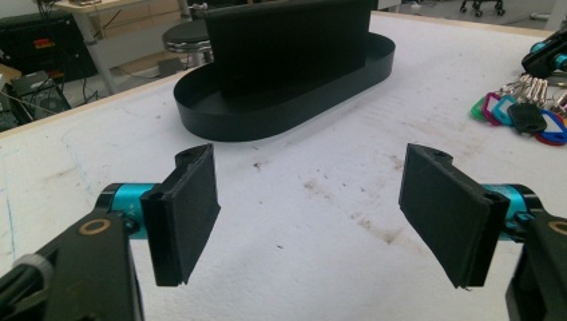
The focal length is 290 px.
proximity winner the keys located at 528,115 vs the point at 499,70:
keys located at 528,115
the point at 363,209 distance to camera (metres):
0.200
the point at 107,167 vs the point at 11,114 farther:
point at 11,114
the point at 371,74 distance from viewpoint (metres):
0.333
